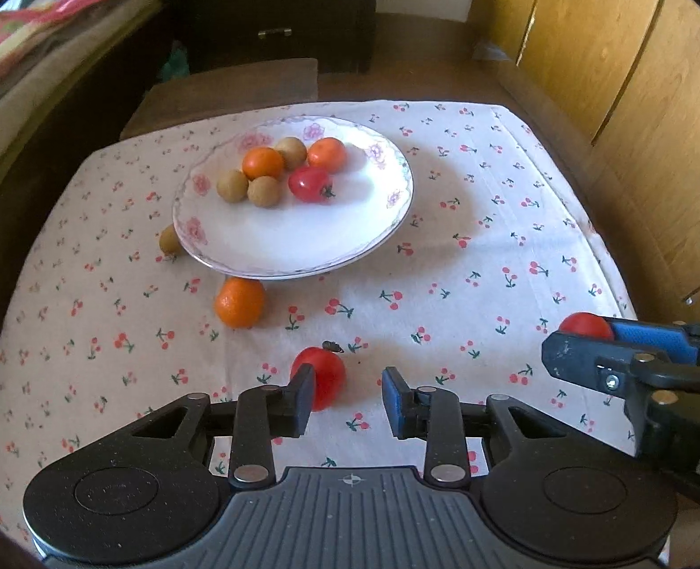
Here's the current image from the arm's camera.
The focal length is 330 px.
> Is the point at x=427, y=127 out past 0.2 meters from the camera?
Yes.
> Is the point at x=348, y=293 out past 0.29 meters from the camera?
No.
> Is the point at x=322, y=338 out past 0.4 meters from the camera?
No.
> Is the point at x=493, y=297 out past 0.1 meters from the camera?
Yes.
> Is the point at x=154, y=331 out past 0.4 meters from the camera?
No.
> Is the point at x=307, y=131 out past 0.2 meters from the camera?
Yes.
